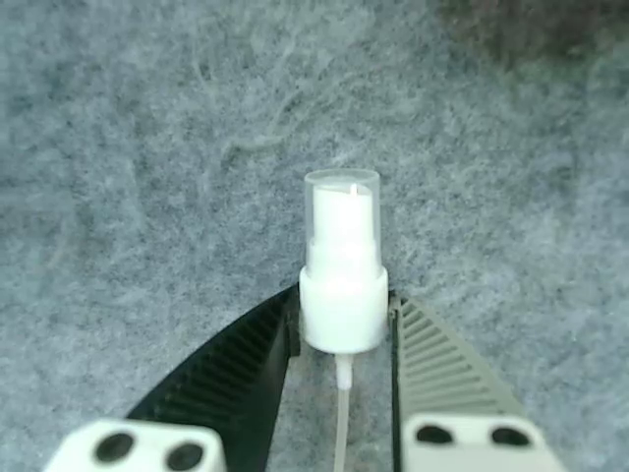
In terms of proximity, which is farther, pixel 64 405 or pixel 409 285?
pixel 64 405

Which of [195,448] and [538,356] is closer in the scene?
[195,448]

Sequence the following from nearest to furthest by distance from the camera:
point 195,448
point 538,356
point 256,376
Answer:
point 195,448 < point 256,376 < point 538,356

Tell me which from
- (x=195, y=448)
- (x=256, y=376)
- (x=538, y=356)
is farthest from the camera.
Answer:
(x=538, y=356)

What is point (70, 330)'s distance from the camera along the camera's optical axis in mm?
122

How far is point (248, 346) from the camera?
0.104m

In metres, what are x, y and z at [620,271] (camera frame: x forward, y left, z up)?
(0.106, -0.073, -0.009)

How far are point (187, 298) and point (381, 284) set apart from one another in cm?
5.1

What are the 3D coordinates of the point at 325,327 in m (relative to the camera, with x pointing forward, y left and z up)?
(0.107, -0.003, -0.023)

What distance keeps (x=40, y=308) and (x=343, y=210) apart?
0.285 feet

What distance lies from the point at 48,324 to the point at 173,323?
0.035m

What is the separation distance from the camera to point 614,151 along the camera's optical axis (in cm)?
9.6

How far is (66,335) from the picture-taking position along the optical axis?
0.123m

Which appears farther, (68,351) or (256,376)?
(68,351)

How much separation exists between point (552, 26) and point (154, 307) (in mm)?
112

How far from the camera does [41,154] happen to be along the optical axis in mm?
105

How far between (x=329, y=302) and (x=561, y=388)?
68 millimetres

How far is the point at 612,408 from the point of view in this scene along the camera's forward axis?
0.391ft

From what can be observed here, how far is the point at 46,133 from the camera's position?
10.3 centimetres

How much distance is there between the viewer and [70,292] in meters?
0.118

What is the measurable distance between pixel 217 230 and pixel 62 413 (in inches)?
3.09

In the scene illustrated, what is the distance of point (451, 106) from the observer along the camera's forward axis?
0.312ft

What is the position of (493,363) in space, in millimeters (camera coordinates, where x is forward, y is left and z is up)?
(117, -47, -34)
